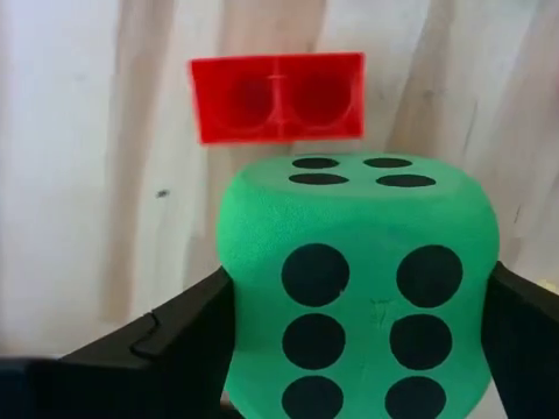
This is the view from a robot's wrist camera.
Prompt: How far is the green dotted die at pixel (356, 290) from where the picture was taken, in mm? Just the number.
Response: 87

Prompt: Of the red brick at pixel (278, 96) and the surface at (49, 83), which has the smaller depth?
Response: red brick at pixel (278, 96)

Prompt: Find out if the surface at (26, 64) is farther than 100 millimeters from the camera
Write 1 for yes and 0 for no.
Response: 1

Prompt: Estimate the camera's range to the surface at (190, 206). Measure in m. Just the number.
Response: 0.198

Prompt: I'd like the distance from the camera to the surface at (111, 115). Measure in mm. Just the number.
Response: 185

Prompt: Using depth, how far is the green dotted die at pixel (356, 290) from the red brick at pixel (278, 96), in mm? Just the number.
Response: 83

